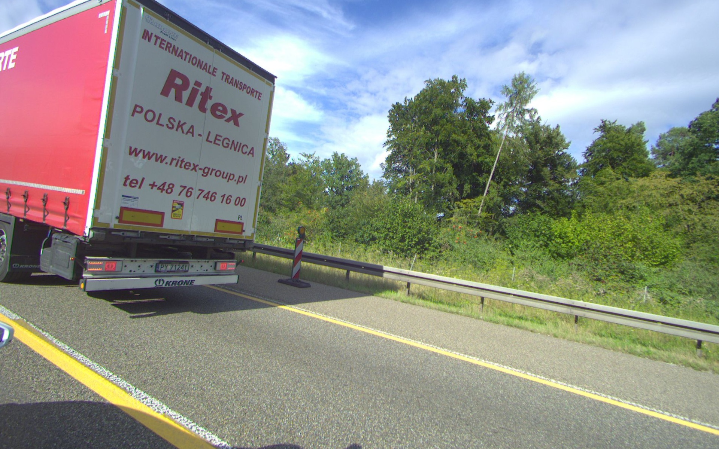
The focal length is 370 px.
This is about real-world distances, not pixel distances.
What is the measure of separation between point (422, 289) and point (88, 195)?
8.66 metres

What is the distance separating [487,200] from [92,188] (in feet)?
179

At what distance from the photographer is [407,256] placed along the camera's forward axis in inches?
718

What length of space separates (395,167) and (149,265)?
2193 inches

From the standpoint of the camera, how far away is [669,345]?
8.24m

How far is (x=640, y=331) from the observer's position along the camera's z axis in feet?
28.8

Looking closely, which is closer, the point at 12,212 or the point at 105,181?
the point at 105,181

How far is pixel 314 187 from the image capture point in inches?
1862

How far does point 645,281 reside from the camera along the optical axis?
1460 cm

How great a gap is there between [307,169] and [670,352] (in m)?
44.3

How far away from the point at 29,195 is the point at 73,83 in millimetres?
1698

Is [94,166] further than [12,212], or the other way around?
[12,212]

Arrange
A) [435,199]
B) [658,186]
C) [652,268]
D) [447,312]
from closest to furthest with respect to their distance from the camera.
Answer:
[447,312], [652,268], [658,186], [435,199]

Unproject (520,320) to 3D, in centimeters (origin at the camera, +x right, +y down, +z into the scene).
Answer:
(369, 192, 856)

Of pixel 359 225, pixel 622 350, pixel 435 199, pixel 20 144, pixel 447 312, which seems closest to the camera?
pixel 20 144

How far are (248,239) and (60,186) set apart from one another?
2.51 m

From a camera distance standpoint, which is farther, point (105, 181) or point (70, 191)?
point (70, 191)

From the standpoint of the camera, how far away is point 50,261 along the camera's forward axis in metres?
5.08

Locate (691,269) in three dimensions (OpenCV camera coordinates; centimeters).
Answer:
(1289, 131, 1443)

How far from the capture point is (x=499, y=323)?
807 cm

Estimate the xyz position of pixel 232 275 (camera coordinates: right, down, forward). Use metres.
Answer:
(-2.15, 0.65, 6.18)

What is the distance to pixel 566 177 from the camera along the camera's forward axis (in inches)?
2329

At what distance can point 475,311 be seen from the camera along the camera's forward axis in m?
8.94
